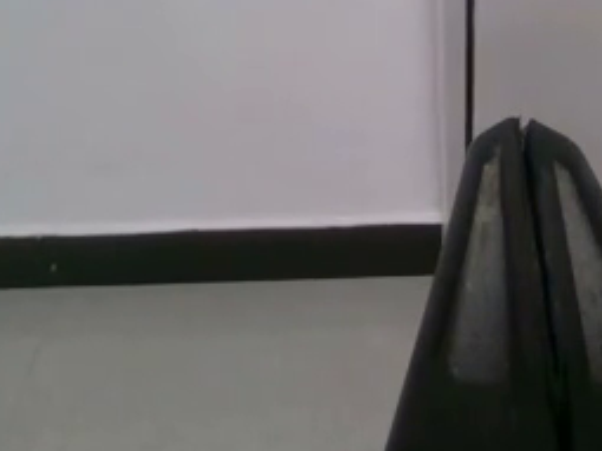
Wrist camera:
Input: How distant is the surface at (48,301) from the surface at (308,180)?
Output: 35.8 centimetres
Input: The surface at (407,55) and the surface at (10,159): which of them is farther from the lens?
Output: The surface at (10,159)
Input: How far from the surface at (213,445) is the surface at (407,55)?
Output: 44.1 centimetres
